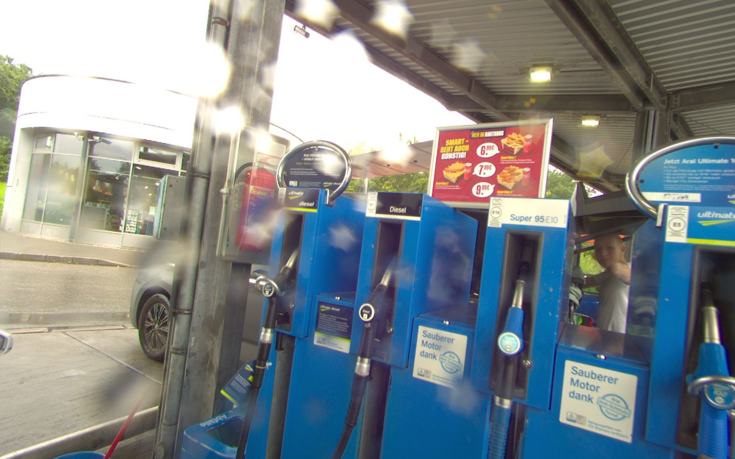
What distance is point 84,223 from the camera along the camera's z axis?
13.1 m

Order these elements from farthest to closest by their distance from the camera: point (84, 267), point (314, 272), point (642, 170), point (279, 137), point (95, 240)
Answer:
point (95, 240) > point (84, 267) > point (642, 170) > point (314, 272) > point (279, 137)

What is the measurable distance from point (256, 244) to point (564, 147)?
1.34 meters

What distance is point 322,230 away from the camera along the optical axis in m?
1.47

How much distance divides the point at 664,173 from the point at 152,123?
14.4 m

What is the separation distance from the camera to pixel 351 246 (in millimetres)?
1563

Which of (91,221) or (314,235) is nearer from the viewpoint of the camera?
(314,235)

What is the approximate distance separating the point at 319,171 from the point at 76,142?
698 inches

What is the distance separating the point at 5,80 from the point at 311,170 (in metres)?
44.3

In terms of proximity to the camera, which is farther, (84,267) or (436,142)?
(84,267)

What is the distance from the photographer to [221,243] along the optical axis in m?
1.94

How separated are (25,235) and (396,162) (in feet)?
43.7

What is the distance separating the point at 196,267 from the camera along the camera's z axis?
142 inches

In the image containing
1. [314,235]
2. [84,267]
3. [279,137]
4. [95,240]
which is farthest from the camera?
[95,240]

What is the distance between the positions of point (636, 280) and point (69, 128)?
53.1 ft

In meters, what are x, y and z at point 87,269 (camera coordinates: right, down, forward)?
(-6.64, 0.67, 8.92)

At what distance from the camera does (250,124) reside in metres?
1.92

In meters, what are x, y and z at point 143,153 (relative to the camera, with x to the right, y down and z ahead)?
(-9.07, -3.35, 15.21)

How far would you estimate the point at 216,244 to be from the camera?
1982mm

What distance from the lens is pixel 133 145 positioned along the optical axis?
1301 cm

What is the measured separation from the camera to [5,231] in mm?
13465

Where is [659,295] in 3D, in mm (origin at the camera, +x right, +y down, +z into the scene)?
(1019, 190, 1324)

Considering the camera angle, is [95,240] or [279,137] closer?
[279,137]
